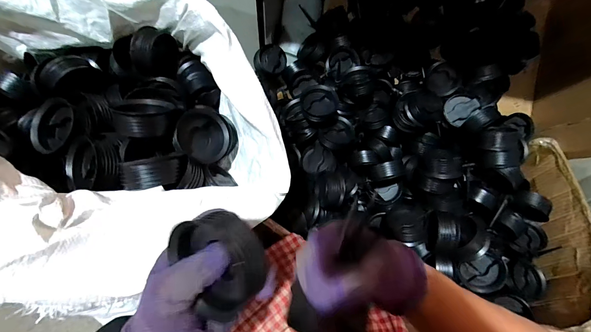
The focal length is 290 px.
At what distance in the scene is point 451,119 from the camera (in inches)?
22.77

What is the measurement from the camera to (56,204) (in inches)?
11.11

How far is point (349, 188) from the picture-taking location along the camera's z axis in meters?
0.59

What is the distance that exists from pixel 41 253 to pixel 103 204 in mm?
65

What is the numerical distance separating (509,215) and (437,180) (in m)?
0.19

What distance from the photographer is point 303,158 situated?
618mm

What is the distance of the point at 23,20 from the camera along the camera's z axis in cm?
42.4

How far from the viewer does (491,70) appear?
63.1cm

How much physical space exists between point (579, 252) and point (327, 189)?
0.49 meters

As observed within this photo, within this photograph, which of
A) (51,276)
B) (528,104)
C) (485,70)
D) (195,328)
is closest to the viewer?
(195,328)

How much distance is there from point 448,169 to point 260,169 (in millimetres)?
356

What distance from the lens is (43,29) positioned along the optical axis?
1.429ft

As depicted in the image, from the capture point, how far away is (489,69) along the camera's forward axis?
2.074 feet

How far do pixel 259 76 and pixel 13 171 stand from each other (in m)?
0.47

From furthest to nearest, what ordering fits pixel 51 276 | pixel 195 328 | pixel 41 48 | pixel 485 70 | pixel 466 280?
pixel 485 70 → pixel 466 280 → pixel 41 48 → pixel 51 276 → pixel 195 328

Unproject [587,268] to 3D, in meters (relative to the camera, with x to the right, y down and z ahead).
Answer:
(0.525, 0.185, 0.521)

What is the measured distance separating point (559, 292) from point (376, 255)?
568 millimetres

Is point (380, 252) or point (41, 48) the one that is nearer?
point (380, 252)

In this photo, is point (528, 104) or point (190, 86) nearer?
point (190, 86)

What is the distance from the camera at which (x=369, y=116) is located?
655 mm

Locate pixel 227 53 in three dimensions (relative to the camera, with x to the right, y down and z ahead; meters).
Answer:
(-0.088, -0.146, 0.374)

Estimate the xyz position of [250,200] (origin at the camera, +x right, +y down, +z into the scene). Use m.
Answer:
(-0.055, 0.042, 0.350)

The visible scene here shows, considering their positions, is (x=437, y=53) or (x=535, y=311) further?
(x=437, y=53)
